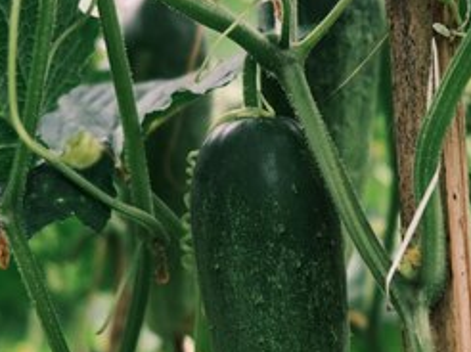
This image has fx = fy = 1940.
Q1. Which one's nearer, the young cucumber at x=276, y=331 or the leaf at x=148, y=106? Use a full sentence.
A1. The young cucumber at x=276, y=331 and the leaf at x=148, y=106 differ in depth, and the closer of them is the young cucumber.

